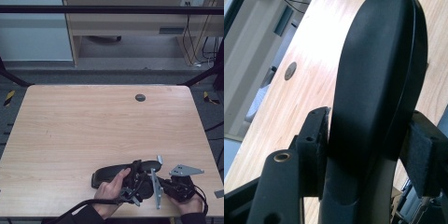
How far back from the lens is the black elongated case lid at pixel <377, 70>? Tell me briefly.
The black elongated case lid at pixel <377, 70> is at a depth of 6.6 centimeters.
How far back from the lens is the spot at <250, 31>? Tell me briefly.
The spot at <250, 31> is at a depth of 137.4 centimeters.
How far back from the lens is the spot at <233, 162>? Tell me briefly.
The spot at <233, 162> is at a depth of 54.7 centimeters.
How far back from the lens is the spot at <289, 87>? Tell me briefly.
The spot at <289, 87> is at a depth of 46.6 centimeters.
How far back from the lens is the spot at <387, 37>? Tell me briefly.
The spot at <387, 37> is at a depth of 6.4 centimeters.
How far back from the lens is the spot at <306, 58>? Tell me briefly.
The spot at <306, 58> is at a depth of 45.3 centimeters.
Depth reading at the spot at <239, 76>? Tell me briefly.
From the viewpoint of this photo, the spot at <239, 76> is 140.3 centimeters away.
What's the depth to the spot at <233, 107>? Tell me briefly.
In camera coordinates, the spot at <233, 107> has a depth of 142.2 centimeters.
